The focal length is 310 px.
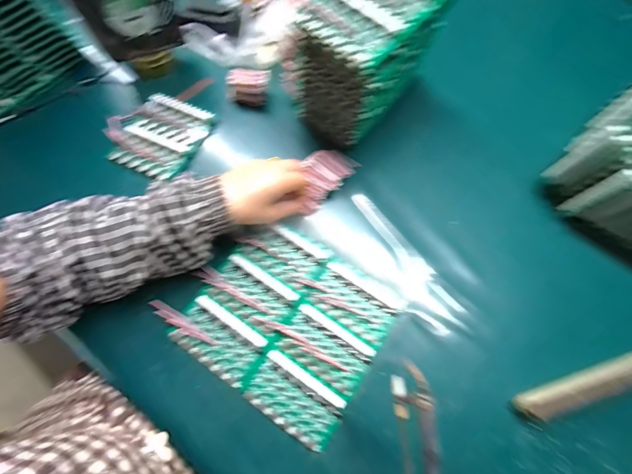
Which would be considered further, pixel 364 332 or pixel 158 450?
pixel 364 332

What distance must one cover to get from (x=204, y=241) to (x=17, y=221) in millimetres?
172

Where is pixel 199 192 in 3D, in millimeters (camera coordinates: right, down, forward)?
(-123, -46, 323)

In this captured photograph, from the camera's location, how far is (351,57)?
11.77 inches

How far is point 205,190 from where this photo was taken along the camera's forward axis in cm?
32.5

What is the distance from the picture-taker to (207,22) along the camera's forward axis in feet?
1.597

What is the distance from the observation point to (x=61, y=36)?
1.489 ft

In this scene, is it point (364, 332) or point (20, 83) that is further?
point (20, 83)

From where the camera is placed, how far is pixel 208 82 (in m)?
0.481

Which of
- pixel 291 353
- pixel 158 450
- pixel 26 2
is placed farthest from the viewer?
pixel 26 2

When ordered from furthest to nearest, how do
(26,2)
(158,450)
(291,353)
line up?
(26,2)
(291,353)
(158,450)

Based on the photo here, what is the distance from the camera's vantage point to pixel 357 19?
0.305m

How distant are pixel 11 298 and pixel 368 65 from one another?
39.2cm

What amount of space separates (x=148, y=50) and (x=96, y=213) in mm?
299

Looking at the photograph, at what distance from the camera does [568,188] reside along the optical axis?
39.5 centimetres

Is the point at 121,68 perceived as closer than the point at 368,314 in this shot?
No

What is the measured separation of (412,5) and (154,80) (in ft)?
1.309

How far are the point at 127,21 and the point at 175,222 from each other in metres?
0.315

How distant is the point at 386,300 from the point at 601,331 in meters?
0.278

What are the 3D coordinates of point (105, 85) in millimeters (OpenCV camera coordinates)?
(-337, -242, 491)

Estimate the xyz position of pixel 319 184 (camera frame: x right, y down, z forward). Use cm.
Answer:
(0.5, -6.9, 40.7)

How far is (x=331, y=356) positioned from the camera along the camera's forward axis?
13.90 inches

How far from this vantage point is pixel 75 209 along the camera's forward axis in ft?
0.994
